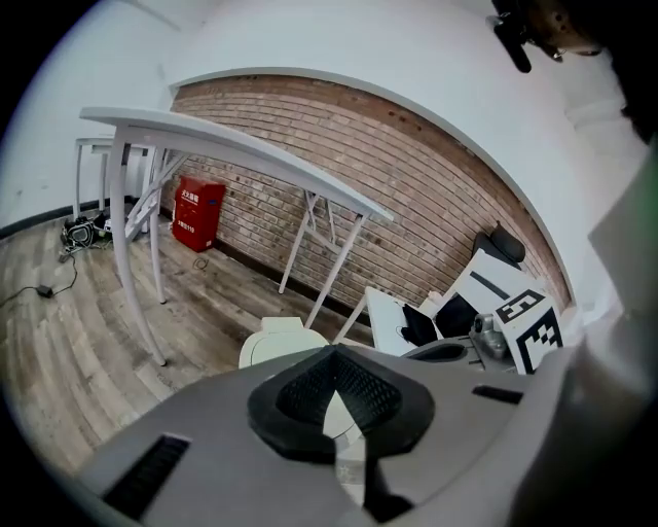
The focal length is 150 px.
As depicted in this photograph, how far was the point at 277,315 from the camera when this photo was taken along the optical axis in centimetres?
88.4

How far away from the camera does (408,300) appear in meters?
1.04

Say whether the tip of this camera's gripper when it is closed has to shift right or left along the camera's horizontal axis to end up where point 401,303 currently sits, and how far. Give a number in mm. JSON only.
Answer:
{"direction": "right", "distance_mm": 341}

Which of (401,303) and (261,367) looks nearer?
(261,367)

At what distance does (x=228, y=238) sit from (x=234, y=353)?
0.93m

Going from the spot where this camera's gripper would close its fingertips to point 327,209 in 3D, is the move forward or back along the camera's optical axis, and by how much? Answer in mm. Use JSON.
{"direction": "forward", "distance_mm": 501}

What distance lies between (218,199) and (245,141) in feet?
3.72

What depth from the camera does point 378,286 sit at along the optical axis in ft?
3.44

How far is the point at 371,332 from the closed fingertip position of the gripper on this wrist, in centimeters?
114.0

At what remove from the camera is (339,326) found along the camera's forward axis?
3.411 feet

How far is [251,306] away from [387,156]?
1.21 metres

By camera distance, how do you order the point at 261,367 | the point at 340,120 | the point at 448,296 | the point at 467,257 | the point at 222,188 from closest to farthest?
the point at 261,367
the point at 448,296
the point at 340,120
the point at 467,257
the point at 222,188

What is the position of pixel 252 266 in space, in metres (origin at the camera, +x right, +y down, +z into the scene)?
(-0.614, 0.008, 1.155)

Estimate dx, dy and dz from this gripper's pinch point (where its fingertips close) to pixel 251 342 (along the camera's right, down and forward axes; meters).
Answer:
(-0.177, 0.114, 0.184)

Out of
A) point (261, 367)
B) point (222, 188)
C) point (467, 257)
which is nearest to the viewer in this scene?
point (261, 367)

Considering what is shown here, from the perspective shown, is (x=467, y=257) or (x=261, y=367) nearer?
(x=261, y=367)

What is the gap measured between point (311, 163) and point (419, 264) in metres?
0.96

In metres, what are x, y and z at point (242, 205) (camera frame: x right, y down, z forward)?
(-0.650, -0.445, 1.019)

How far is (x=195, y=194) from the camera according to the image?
83.6cm

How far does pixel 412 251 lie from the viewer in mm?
932

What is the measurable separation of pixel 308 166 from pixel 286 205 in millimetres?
784

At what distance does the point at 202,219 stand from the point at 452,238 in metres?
1.76

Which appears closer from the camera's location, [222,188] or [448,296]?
[448,296]

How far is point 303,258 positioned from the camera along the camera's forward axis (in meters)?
1.08

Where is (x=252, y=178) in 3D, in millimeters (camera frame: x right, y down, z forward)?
(-545, -612, 943)

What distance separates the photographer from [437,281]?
962mm

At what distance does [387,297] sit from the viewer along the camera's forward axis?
695mm
